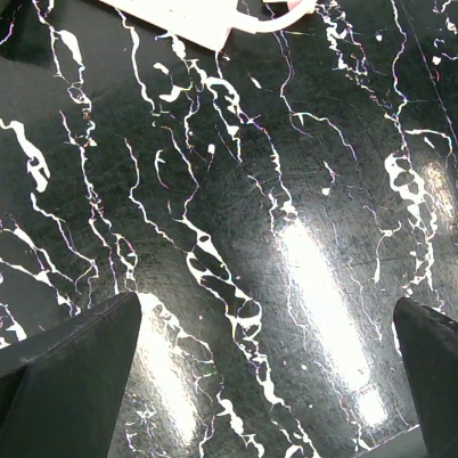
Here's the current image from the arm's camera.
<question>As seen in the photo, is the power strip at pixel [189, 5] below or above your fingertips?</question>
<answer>above</answer>
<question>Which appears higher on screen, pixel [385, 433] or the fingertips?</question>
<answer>the fingertips</answer>
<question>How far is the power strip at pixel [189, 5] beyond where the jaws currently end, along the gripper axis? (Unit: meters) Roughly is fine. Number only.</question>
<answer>0.23</answer>
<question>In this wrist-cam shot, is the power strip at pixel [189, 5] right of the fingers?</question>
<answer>no</answer>
